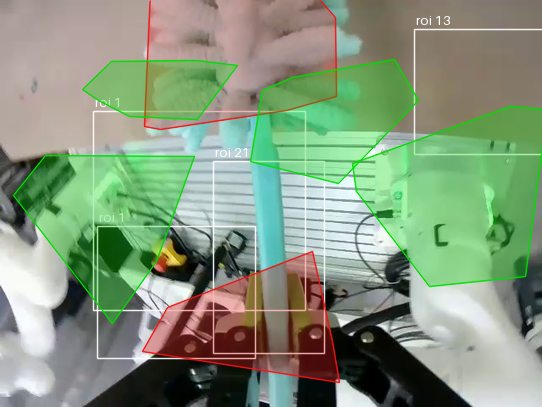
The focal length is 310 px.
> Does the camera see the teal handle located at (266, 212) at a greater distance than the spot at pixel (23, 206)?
no
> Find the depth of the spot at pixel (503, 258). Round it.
roughly 50 cm
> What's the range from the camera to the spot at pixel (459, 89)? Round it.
roughly 23 cm
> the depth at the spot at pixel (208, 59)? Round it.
roughly 11 cm
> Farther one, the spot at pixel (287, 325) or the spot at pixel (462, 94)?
the spot at pixel (462, 94)
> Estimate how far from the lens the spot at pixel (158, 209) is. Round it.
roughly 79 cm
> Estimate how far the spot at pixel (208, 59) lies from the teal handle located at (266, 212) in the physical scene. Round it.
roughly 6 cm
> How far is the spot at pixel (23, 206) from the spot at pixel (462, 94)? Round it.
roughly 243 cm
